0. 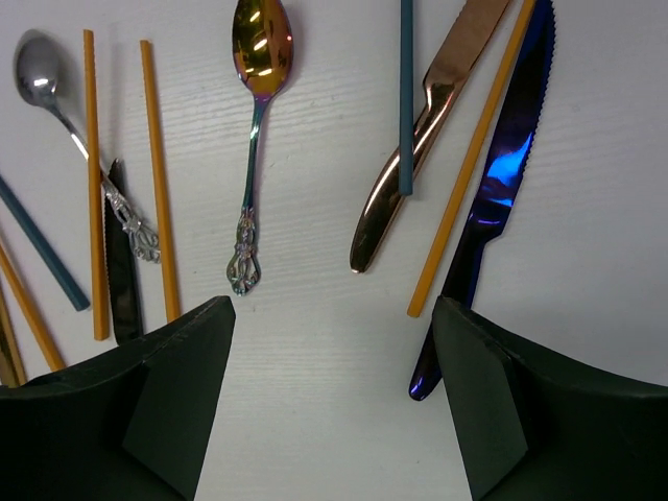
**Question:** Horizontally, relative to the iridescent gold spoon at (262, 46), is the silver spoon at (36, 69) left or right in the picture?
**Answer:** left

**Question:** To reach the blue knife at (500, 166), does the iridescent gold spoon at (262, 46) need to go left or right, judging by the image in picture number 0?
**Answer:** right

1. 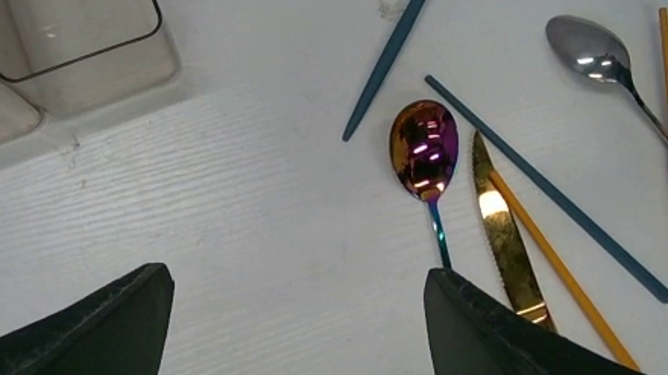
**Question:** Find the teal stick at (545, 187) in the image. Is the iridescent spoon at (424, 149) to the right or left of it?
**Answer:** left

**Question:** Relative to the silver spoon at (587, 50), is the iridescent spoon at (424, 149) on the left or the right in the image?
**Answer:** left

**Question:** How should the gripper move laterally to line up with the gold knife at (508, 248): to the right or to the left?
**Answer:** right

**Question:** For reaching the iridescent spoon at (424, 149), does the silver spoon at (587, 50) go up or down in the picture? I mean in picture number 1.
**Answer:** down

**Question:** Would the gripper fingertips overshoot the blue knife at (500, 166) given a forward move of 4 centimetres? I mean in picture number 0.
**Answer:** No.

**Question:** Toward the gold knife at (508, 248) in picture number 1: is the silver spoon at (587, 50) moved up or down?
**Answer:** down

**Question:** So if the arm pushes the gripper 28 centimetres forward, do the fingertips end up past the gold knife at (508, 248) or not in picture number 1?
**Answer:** Yes.

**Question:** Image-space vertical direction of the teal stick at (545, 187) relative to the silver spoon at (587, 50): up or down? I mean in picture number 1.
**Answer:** down

